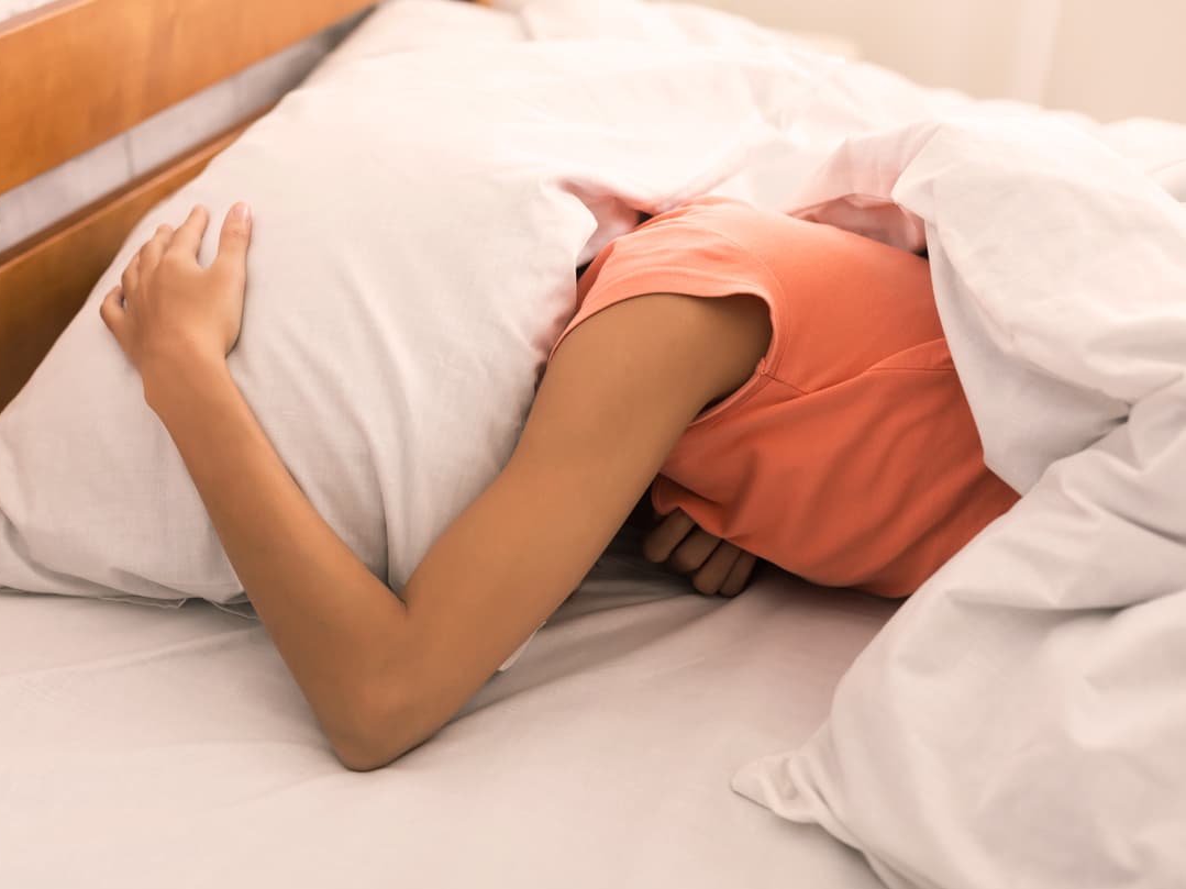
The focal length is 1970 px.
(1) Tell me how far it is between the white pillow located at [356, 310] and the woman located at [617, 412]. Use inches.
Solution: Approximately 6.9 inches
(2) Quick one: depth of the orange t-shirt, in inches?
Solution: Approximately 46.8 inches
